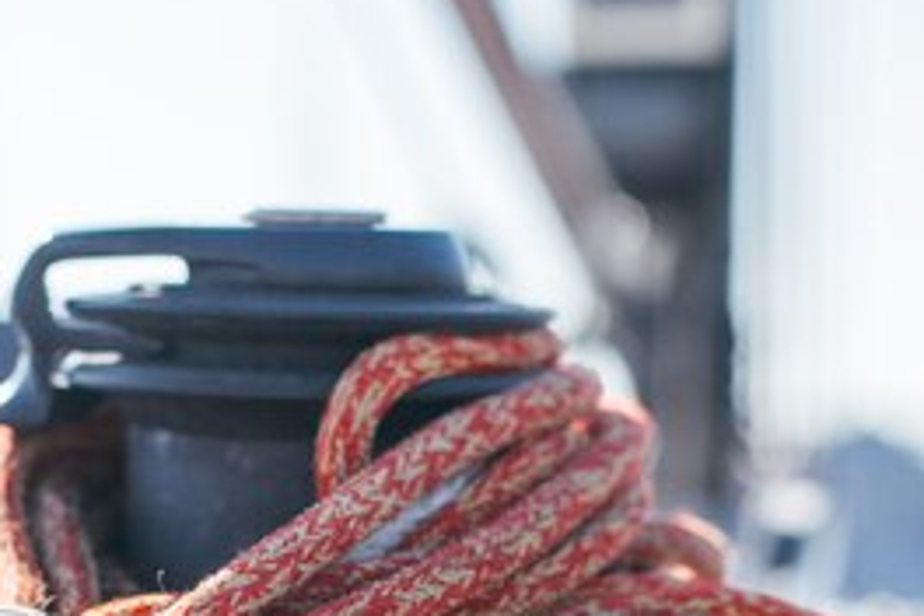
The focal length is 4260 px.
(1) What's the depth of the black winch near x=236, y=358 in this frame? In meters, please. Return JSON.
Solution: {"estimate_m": 1.040}
